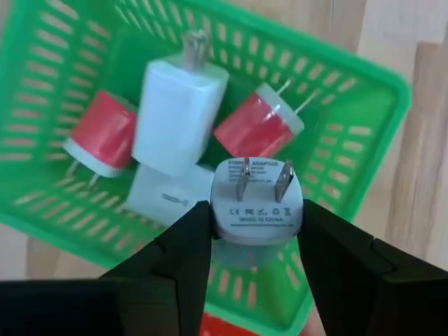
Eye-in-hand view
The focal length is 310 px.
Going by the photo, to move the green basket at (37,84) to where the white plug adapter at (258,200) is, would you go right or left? right
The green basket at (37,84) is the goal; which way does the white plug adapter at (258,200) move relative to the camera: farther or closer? farther
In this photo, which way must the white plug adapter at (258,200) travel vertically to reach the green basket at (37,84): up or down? up
